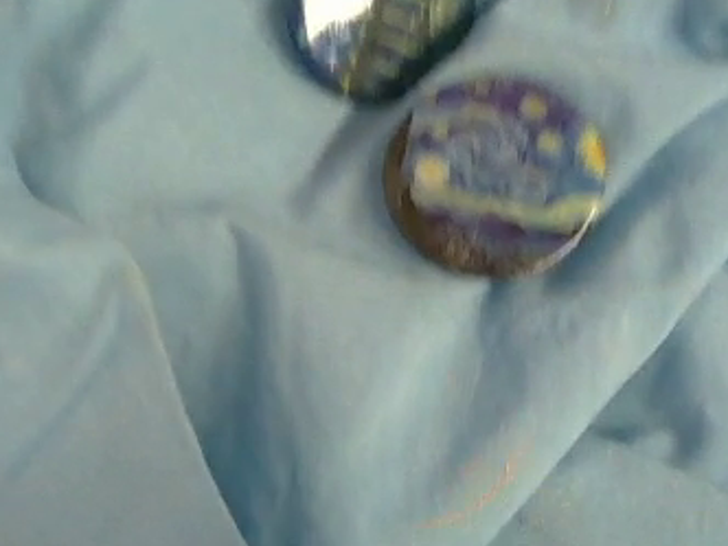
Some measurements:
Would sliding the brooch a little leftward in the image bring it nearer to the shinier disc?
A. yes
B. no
A. yes
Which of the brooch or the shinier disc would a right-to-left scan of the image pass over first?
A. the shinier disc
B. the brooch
B. the brooch
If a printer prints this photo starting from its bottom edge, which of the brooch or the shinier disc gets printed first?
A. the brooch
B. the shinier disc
A. the brooch
